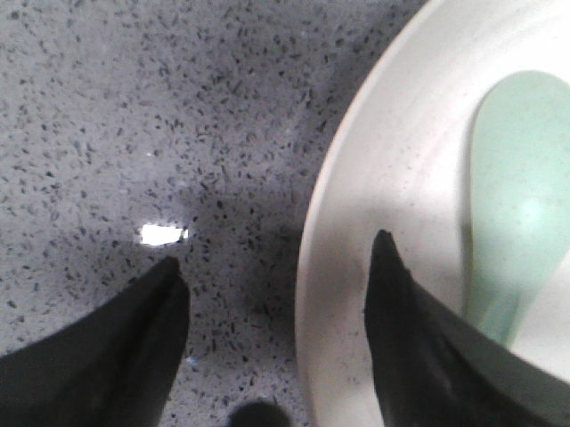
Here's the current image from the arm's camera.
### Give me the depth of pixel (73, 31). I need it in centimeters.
That's 13.9 cm.

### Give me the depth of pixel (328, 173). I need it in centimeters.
That's 11.5 cm.

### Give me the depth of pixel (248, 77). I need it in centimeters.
That's 14.0 cm.

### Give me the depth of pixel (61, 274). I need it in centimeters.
That's 14.3 cm.

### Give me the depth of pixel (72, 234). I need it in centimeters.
That's 14.2 cm.

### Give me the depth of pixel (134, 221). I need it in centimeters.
That's 14.2 cm.

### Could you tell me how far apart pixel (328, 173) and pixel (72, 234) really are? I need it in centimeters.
That's roughly 8.6 cm.

